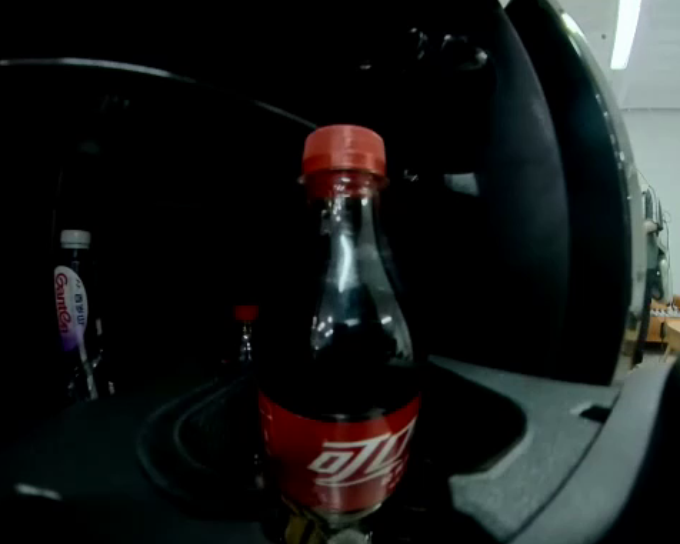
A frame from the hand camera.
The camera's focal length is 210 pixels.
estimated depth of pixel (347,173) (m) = 0.096
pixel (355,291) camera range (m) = 0.090
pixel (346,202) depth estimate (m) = 0.097
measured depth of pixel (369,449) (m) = 0.081
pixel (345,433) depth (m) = 0.079
